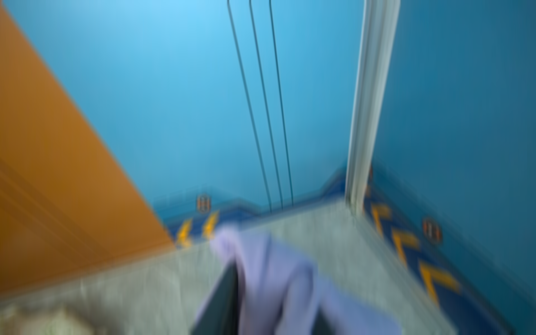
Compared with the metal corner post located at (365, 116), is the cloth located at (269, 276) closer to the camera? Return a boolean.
True
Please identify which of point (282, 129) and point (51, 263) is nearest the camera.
Point (282, 129).
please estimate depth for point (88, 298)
50.6 centimetres.
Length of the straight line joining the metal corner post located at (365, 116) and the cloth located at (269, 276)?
47.7 centimetres.
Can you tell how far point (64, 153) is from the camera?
40.6 centimetres.
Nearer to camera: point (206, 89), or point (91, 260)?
Point (206, 89).
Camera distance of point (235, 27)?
34.6 centimetres.
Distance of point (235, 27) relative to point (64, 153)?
43.9 centimetres.
